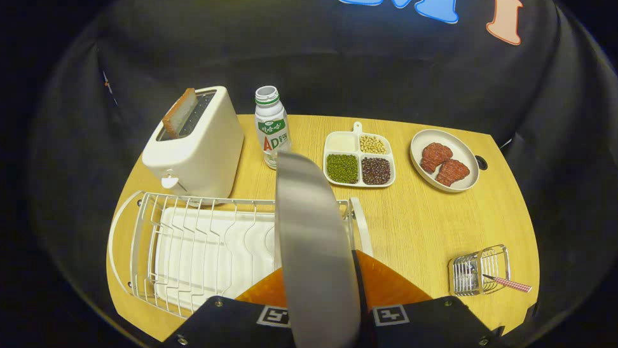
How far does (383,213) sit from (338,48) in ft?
1.53

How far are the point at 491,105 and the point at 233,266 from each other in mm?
973

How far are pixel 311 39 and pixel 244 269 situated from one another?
585 millimetres

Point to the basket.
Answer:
[479,270]

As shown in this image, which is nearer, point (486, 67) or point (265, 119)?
point (265, 119)

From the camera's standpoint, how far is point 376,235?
1.166ft

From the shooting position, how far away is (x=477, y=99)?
0.52 meters

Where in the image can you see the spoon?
[507,283]

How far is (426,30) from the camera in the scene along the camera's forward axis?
0.35m

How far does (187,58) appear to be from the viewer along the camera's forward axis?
415mm

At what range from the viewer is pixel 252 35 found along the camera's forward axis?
39.2cm

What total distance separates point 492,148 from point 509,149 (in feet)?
0.96

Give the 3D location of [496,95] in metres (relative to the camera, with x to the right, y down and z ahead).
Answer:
(0.675, -0.338, 0.476)

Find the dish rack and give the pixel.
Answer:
(205, 240)

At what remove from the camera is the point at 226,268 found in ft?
1.02

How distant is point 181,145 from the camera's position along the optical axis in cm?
27.9

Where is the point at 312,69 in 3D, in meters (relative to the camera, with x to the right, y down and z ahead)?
(0.000, -0.322, 0.494)

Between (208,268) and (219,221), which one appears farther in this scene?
(219,221)

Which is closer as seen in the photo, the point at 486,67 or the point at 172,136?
the point at 172,136

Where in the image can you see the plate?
(313, 253)

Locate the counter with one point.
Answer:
(427, 222)

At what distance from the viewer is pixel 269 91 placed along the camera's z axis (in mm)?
318
